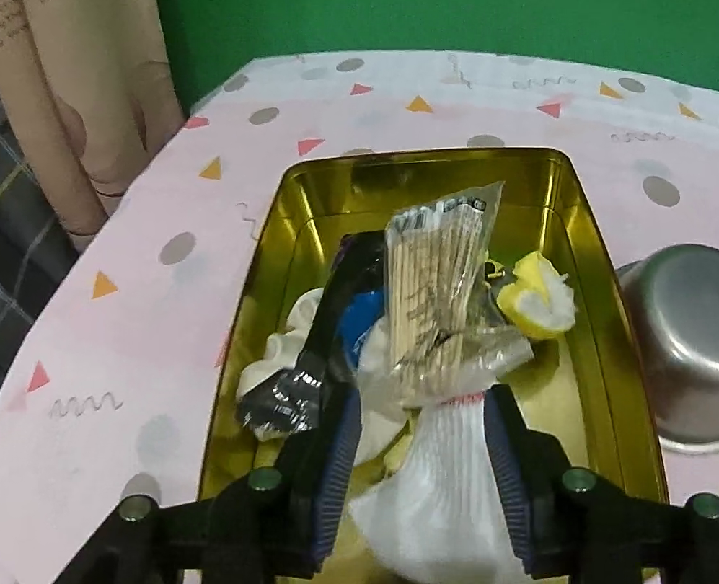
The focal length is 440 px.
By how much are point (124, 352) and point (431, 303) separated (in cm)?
20.2

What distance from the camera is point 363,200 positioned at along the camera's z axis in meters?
0.286

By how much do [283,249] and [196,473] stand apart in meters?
0.135

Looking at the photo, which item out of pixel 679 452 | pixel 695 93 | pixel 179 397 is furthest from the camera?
pixel 695 93

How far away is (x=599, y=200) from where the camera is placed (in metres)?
0.270

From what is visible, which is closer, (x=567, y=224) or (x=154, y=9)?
(x=567, y=224)

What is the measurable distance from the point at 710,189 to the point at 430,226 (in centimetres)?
24.5

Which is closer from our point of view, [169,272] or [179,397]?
[179,397]

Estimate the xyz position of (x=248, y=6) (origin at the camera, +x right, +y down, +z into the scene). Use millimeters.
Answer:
(-159, -369, 480)

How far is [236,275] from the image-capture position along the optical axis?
0.929ft

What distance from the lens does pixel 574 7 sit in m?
0.358

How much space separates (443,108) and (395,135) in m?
0.058

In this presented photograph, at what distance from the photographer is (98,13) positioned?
0.337m

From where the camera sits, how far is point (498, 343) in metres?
0.171

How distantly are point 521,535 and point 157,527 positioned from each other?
7.0 centimetres

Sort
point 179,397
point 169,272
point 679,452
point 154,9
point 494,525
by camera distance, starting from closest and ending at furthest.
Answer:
point 494,525 < point 679,452 < point 179,397 < point 169,272 < point 154,9

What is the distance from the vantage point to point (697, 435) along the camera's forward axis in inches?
6.32

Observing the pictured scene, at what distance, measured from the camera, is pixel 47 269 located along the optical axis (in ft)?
2.001

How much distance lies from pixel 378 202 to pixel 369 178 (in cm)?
2.0

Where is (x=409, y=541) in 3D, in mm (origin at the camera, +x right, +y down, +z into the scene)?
(16, 97, 151)

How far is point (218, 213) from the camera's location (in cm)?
32.7

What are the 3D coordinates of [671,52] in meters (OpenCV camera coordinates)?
(0.338, -0.267, 0.346)

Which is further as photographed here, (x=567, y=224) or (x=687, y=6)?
(x=687, y=6)
